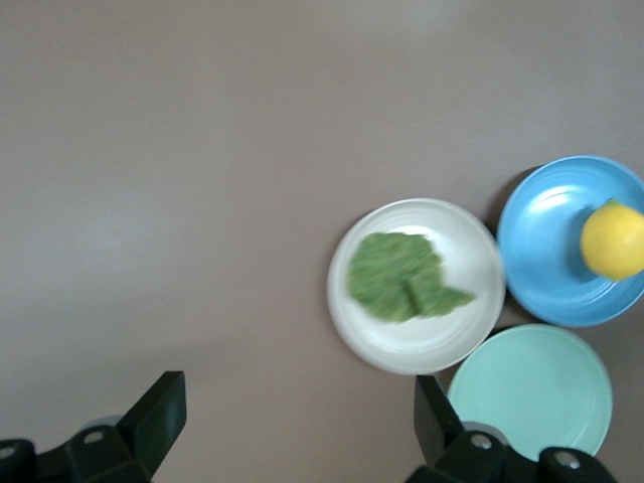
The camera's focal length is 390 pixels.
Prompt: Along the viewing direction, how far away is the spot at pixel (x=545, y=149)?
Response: around 0.467 m

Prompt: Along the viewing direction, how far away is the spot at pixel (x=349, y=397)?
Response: around 0.462 m

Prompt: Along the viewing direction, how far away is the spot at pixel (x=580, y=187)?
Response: around 0.465 m

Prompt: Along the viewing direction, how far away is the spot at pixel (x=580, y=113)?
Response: around 0.468 m

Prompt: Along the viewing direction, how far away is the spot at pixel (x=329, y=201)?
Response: around 0.453 m

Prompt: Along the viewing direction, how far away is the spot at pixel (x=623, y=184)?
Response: around 0.459 m

